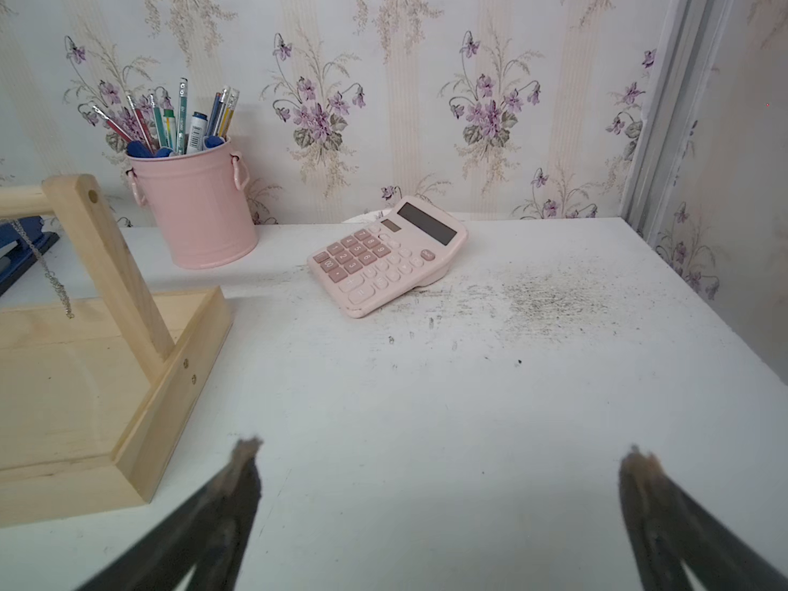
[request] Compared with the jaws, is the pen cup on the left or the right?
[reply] Left.
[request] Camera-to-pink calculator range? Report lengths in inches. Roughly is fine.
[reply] 15 inches.
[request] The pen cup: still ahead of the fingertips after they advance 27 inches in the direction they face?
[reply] No.
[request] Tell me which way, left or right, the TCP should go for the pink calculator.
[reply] Left.
